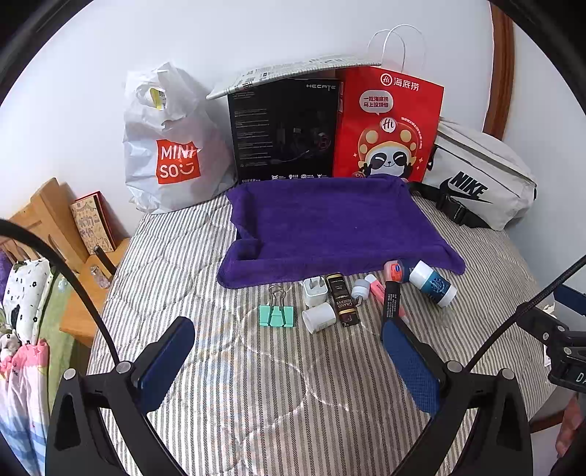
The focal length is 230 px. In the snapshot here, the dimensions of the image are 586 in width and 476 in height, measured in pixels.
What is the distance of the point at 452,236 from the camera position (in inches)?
14.53

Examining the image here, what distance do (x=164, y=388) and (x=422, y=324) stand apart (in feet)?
0.98

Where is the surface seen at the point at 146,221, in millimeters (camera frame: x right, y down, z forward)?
(-310, -70, 413)

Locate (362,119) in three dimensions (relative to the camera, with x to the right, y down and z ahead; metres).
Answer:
(0.142, -0.260, 0.363)

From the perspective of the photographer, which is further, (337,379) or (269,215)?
(269,215)

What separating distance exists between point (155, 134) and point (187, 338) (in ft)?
1.19

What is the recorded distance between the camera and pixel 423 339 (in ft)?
0.78

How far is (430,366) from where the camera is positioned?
0.212ft

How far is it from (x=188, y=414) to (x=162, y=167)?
38.6 centimetres

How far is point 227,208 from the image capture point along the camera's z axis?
429mm

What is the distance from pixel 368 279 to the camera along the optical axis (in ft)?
0.97

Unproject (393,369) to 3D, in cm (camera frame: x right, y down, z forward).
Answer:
(12.2, 13.5, 21.7)

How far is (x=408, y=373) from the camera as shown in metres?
0.08

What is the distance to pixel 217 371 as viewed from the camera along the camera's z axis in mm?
225

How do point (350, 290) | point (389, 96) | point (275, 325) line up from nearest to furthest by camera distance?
point (275, 325) < point (350, 290) < point (389, 96)

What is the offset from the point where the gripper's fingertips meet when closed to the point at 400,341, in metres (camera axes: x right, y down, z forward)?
(0.051, 0.005, -0.042)

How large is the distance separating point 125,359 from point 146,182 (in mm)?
322

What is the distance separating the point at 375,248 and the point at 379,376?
19.9cm

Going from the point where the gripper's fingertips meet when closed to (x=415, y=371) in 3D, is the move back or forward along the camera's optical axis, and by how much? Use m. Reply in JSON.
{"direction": "back", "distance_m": 0.058}

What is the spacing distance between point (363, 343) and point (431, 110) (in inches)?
18.59

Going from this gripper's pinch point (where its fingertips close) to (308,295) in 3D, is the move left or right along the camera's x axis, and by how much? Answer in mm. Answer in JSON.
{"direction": "right", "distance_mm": 23}

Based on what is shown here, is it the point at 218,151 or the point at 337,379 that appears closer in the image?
the point at 337,379

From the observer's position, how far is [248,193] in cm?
40.9

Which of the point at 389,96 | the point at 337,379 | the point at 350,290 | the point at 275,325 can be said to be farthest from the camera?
the point at 389,96

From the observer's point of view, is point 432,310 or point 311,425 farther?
point 432,310

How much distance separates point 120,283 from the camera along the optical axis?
30.7 centimetres

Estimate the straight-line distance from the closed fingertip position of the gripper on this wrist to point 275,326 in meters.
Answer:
0.14
